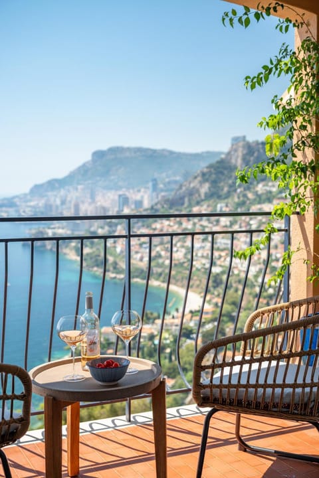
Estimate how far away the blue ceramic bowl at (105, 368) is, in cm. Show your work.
Opposite edges: (86, 365), (129, 365)
Actual span ≈ 16.5 cm
Apparent span = 129 − 86 = 43 px
Focal length ≈ 540 px
Depth = focal length × actual span / apparent span = 540 × 16.5 / 43 = 207.2 cm
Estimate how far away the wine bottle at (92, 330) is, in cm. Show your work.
Opposite edges: (87, 292), (86, 369)
Actual span ≈ 33.6 cm
Apparent span = √((87 − 86)² + (369 − 292)²) = 77 px
Depth = focal length × actual span / apparent span = 540 × 33.6 / 77 = 235.6 cm
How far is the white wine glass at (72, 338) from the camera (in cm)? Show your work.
Opposite edges: (71, 315), (71, 381)
Actual span ≈ 27.5 cm
Apparent span = 381 − 315 = 66 px
Depth = focal length × actual span / apparent span = 540 × 27.5 / 66 = 225.0 cm
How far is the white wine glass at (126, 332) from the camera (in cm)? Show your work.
Opposite edges: (127, 309), (127, 373)
Actual span ≈ 28.1 cm
Apparent span = 373 − 309 = 64 px
Depth = focal length × actual span / apparent span = 540 × 28.1 / 64 = 237.1 cm
